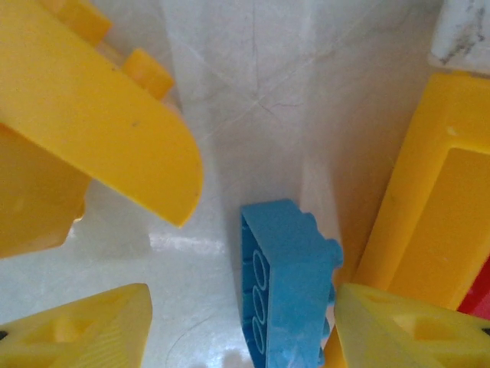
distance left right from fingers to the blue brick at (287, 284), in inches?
0.5 right
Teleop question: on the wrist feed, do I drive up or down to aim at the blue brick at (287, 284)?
up
